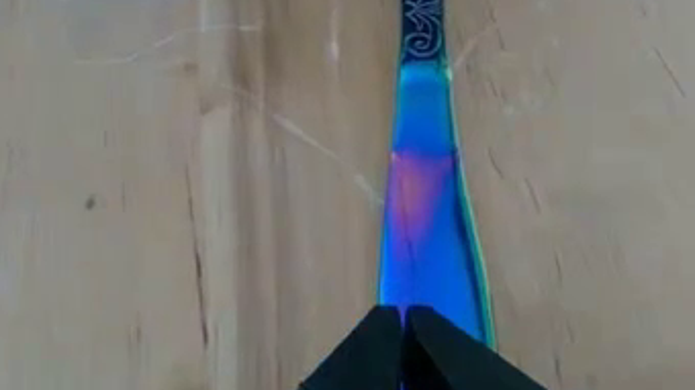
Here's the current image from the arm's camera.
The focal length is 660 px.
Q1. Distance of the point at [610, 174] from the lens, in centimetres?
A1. 12.1 cm

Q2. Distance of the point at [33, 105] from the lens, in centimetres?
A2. 13.8 cm

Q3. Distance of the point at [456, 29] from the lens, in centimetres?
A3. 14.6 cm

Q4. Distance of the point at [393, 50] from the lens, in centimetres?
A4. 14.3 cm

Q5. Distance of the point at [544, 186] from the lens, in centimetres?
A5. 12.1 cm

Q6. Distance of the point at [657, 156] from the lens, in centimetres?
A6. 12.3 cm

